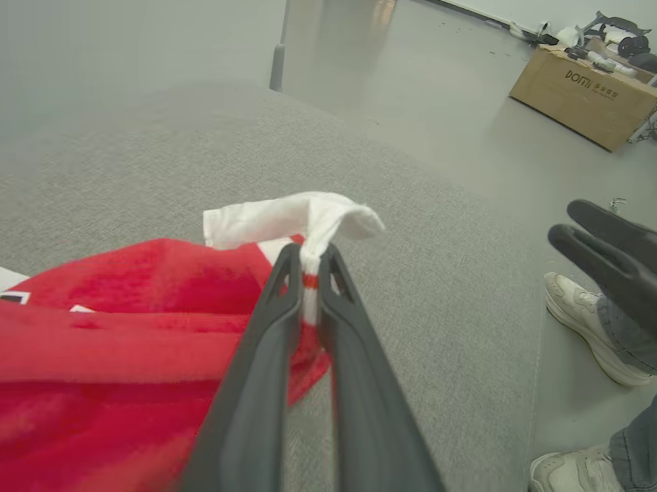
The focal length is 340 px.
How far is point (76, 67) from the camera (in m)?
0.564
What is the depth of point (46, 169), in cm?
26.7
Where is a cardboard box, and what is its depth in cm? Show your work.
Location: (588, 96)
Opposite edges: (528, 62), (642, 124)
Size in pixels = sqrt((642 - 528)^2 + (124 - 62)^2) = 130 px
Actual size: about 56.8 cm
Distance from the camera = focal length * actual size / size in pixels = 340 * 56.8 / 130 = 148.6 cm
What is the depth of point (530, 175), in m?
1.248
